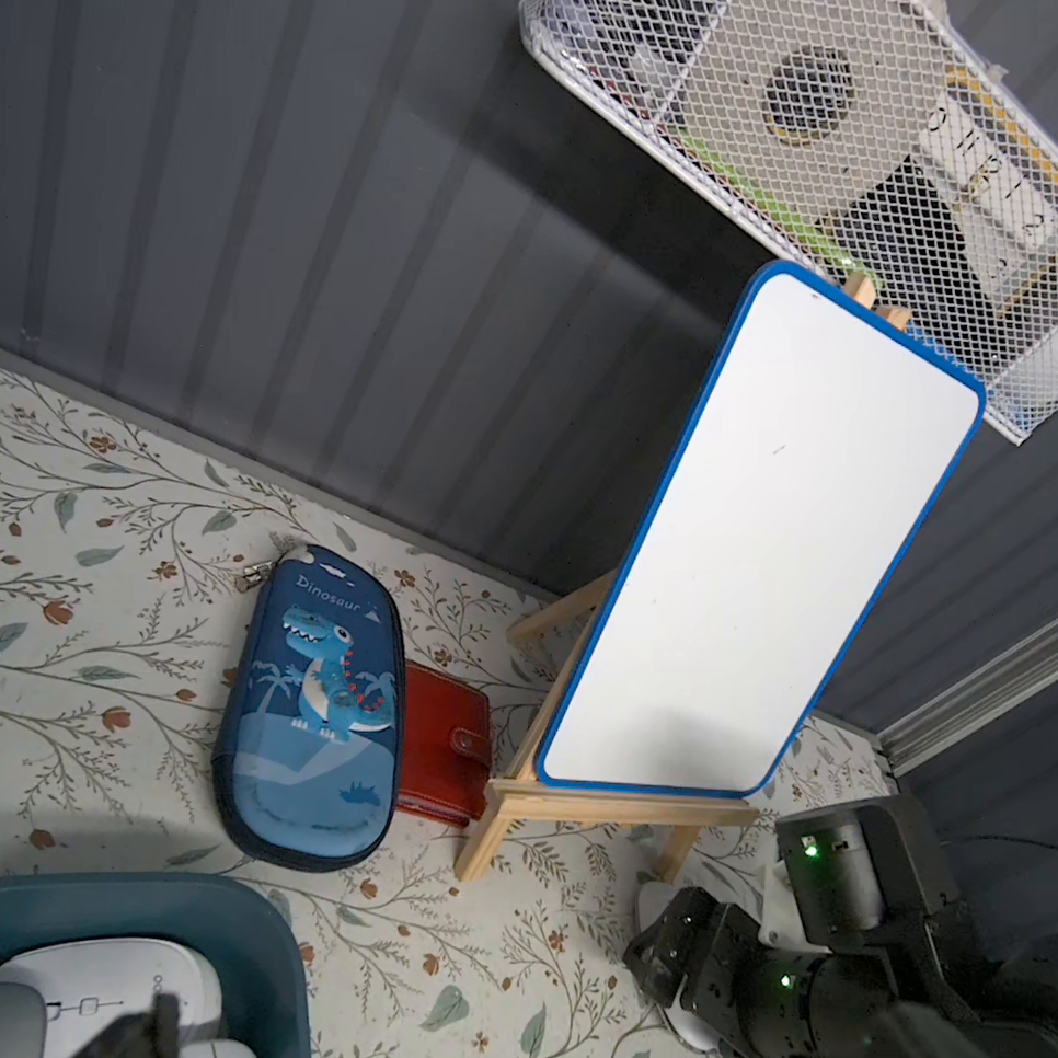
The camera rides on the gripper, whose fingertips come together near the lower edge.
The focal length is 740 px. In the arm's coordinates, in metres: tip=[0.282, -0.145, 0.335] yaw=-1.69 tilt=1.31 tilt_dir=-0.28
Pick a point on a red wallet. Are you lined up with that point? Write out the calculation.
Red wallet: at (443, 774)
Going straight down, the gripper lands: below the image
Error right in the image ~ 0.117 m
Error up in the image ~ 0.260 m
Image right, in the arm's axes = (cos(yaw), sin(yaw)) = (cos(-1.69), sin(-1.69)) = (-0.119, -0.993)
Image up, in the arm's axes = (-sin(yaw), cos(yaw)) = (0.993, -0.119)
Move = error right * image right + error up * image up = 0.117 * (-0.119, -0.993) + 0.260 * (0.993, -0.119) = (0.244, -0.147) m
Goal = tip + move = (0.282, -0.145) + (0.244, -0.147) = (0.526, -0.292) m
Length of the move = sqrt(0.244**2 + (-0.147)**2) = 0.285 m
Lined up (within 0.02 m)? 0.285 >= 0.02, so no
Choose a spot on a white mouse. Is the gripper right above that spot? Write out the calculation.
White mouse: at (100, 979)
Going straight down, the gripper lands: below the image
Error right in the image ~ -0.043 m
Error up in the image ~ 0.099 m
Image right, in the arm's axes = (cos(yaw), sin(yaw)) = (cos(-1.69), sin(-1.69)) = (-0.119, -0.993)
Image up, in the arm's axes = (-sin(yaw), cos(yaw)) = (0.993, -0.119)
Move = error right * image right + error up * image up = -0.043 * (-0.119, -0.993) + 0.099 * (0.993, -0.119) = (0.103, 0.031) m
Goal = tip + move = (0.282, -0.145) + (0.103, 0.031) = (0.385, -0.114) m
Length of the move = sqrt(0.103**2 + 0.031**2) = 0.108 m
Lined up (within 0.02 m)? 0.108 >= 0.02, so no
